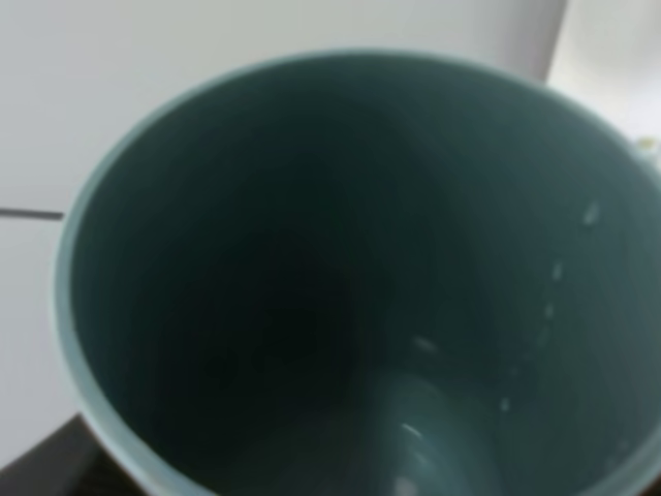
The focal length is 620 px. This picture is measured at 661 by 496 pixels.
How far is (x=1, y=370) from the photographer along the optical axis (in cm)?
30.6

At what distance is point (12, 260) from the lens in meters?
0.324

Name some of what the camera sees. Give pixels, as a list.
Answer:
- teal cup [341, 290]

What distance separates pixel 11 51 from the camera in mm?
390

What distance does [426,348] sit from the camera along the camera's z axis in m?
0.150
